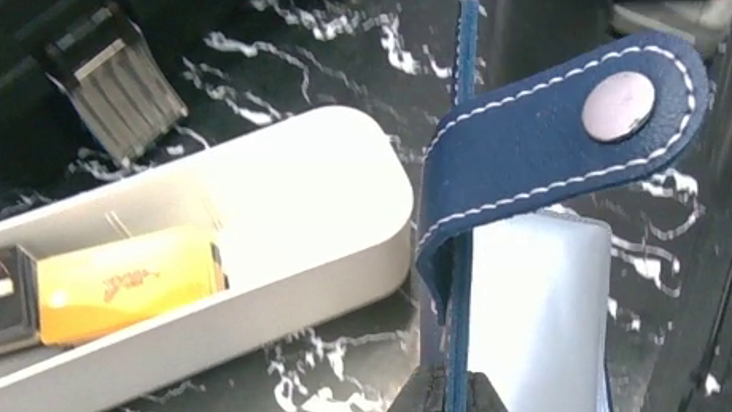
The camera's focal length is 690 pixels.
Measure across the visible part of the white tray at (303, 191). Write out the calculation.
Real span: about 12.0 cm
Edge pixels: (66, 200), (132, 396)
Span in pixels = sqrt((132 - 66)^2 + (396 - 200)^2) = 207 px
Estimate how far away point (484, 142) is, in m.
0.108
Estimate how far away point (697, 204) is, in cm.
50.7
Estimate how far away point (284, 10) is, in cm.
57.6
